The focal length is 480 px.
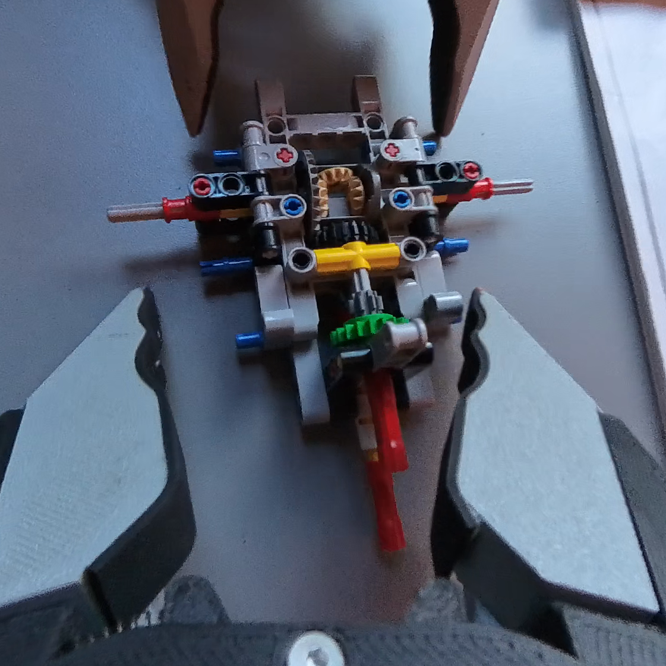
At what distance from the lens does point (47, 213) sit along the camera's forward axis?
150mm

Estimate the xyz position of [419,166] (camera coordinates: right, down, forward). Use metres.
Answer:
(0.026, -0.051, 0.146)

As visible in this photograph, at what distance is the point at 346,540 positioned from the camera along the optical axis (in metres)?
0.14

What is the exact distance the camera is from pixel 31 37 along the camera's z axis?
16.4 cm

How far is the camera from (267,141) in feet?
0.48

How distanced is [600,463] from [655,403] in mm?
106

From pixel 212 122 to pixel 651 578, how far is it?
17.0 centimetres

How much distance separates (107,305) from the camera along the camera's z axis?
5.75 inches

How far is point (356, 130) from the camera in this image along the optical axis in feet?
0.50

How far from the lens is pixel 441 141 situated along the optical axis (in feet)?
0.58

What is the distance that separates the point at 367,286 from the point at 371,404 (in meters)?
0.03

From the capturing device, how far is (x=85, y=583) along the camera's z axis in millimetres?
59

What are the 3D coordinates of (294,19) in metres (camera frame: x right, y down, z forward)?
(-0.015, -0.120, 0.182)

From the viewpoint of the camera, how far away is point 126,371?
0.10 metres

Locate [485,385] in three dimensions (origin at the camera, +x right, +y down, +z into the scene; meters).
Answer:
(0.029, 0.010, 0.095)

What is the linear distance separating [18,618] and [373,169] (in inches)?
5.21
